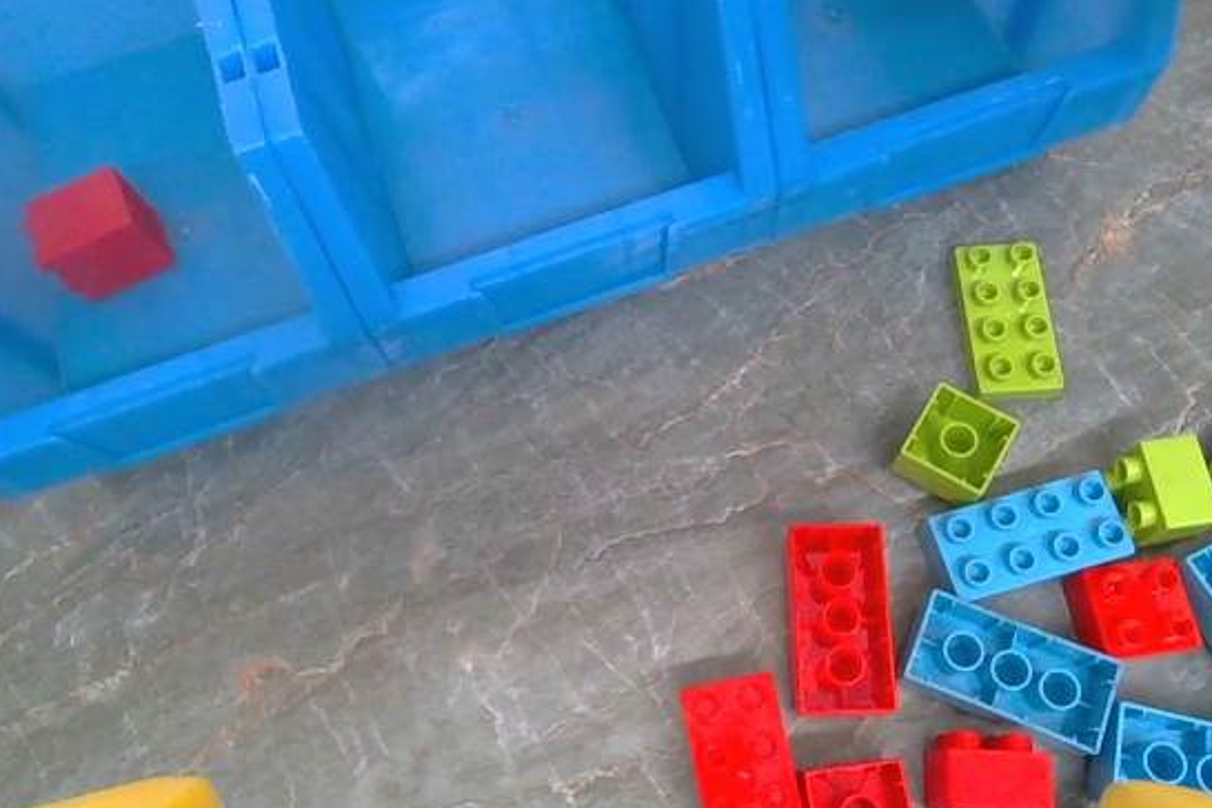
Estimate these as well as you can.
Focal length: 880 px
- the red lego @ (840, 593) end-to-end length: 6 centimeters
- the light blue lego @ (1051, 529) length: 7 centimeters
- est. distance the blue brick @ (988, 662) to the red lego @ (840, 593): 5 centimeters
